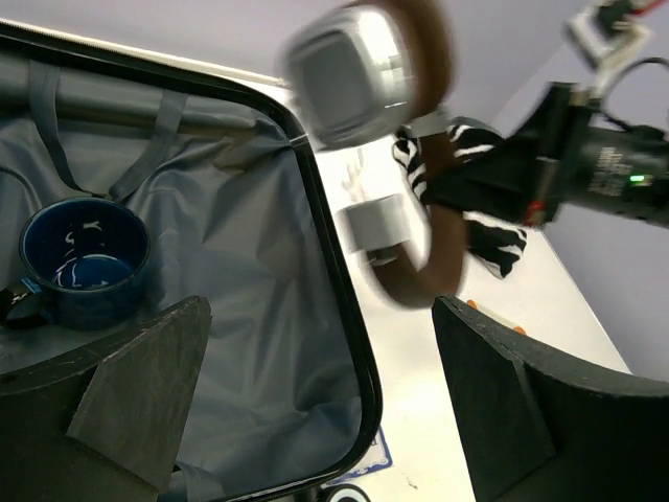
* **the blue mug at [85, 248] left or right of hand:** left
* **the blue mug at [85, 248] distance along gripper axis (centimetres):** 16
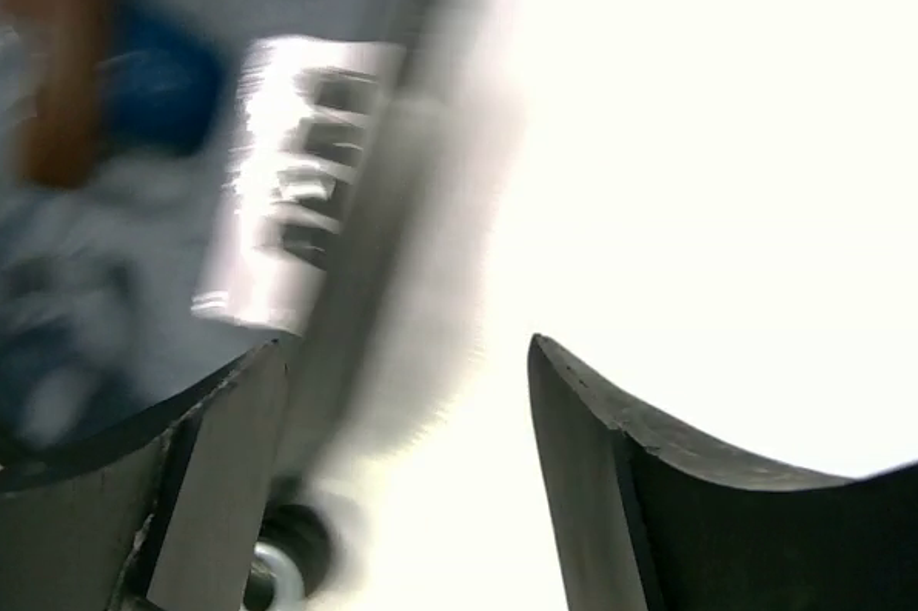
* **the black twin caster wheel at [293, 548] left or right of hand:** left
